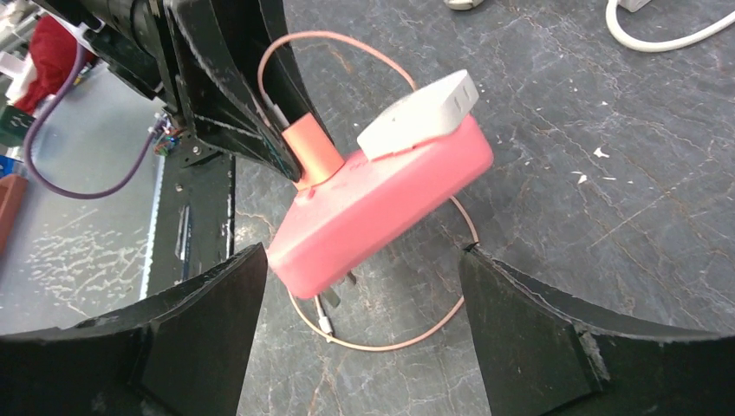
| sideways move to the pink socket block at (347, 216) | 0.7 centimetres left |
| forward distance from the gripper tips along the approach axis to the white plug block at (425, 116) | 7.6 centimetres |
| tool tip to the pink socket block at (347, 216) along axis | 3.6 centimetres |
| left or right from the gripper to the white plug block at (425, 116) | right |
